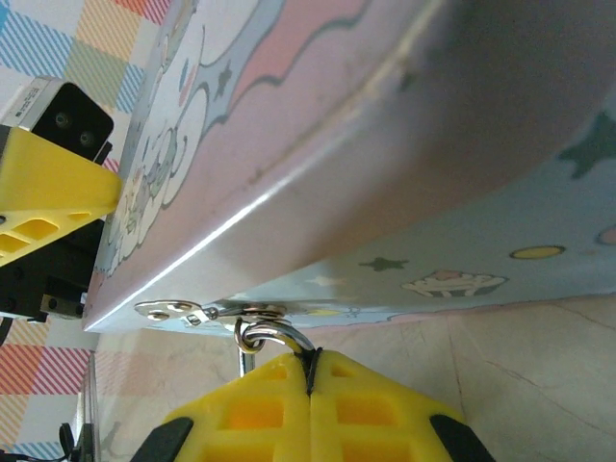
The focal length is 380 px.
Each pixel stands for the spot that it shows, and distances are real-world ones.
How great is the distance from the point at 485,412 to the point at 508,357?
0.013m

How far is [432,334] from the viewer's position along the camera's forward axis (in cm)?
10.0

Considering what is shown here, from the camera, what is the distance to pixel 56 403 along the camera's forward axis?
672 mm

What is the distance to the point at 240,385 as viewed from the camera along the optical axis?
7.4 centimetres

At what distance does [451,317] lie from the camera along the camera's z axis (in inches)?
3.80

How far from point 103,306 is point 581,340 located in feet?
0.362

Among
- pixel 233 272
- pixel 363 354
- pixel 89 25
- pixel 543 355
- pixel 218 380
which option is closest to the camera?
pixel 233 272

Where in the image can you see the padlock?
(272, 334)

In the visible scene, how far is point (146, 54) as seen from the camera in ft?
2.238

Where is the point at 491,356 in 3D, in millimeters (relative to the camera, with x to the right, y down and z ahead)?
(43, 28, 86)

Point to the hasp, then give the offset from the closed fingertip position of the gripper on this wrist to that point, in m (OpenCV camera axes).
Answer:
(192,311), offset (-0.025, -0.018, -0.011)

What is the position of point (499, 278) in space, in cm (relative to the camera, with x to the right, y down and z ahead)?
(3.2, 0.8, 6.2)

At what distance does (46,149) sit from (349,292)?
0.408 ft

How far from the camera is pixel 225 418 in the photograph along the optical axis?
6.7cm

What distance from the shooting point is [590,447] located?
67mm

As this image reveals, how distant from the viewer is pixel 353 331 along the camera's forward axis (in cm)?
12.5

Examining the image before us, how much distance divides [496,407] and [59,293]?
22.7cm

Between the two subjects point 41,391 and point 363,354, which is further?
point 41,391

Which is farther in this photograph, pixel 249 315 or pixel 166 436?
pixel 249 315
